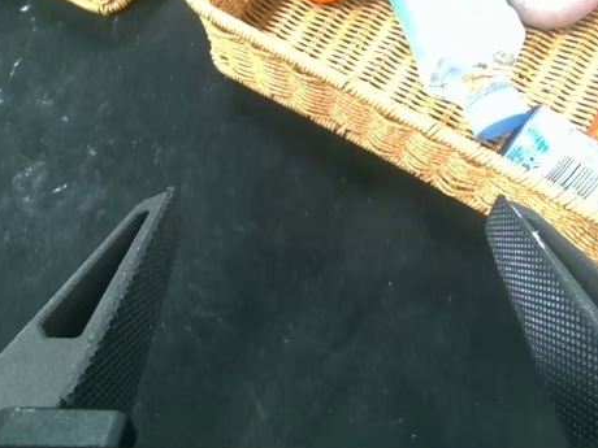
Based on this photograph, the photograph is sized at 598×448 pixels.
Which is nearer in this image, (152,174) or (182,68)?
(152,174)

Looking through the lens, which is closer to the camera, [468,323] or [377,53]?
[468,323]

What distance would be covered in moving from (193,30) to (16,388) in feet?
1.10

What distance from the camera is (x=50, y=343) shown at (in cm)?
7.7

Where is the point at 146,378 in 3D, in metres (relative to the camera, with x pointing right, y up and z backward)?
(-0.099, -0.100, -0.273)

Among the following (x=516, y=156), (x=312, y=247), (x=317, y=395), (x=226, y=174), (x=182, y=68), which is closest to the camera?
(x=516, y=156)

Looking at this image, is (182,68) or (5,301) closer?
(5,301)

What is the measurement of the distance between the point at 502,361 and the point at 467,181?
11.2 cm

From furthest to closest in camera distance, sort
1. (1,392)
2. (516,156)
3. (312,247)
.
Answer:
(312,247), (516,156), (1,392)

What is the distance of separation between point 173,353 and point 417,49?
0.843ft

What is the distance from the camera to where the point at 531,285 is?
9.9 centimetres

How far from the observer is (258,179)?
0.30m

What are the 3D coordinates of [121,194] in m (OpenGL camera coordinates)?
(-0.130, 0.022, -0.310)

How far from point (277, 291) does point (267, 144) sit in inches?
4.23

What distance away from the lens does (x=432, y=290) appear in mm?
271

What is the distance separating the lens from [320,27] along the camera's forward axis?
32.7 cm

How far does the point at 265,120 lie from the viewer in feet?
1.04

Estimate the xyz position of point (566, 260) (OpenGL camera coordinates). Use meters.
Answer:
(0.061, -0.008, -0.094)

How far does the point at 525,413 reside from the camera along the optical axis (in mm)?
245

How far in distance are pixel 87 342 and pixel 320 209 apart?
224 mm

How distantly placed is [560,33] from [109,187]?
1.154ft

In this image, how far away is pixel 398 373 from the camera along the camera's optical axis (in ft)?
0.85

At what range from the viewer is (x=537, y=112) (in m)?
0.24
